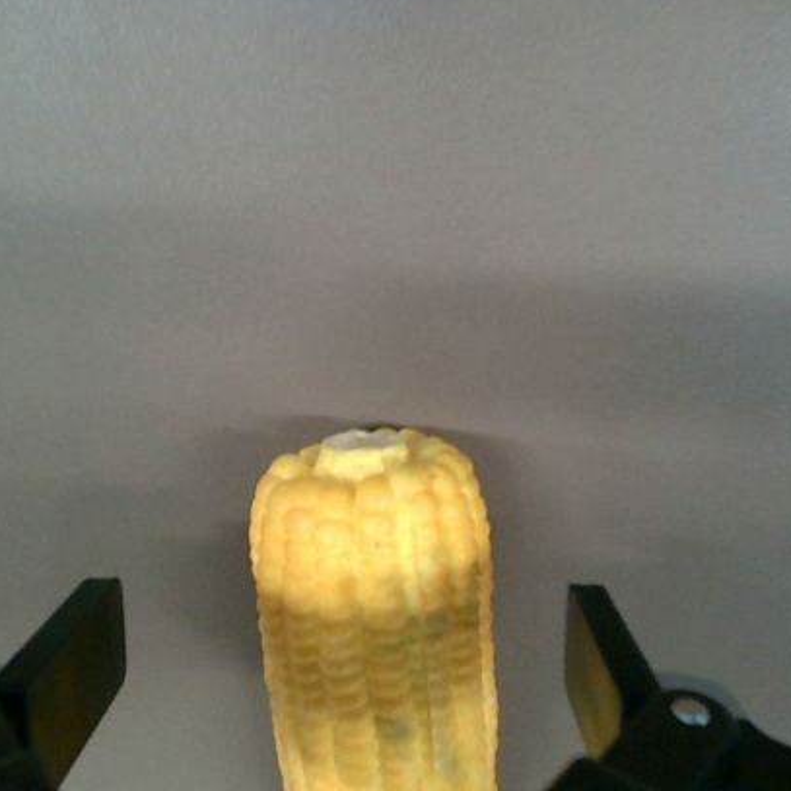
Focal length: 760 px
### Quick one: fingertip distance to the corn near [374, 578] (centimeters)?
approx. 2.4 centimeters

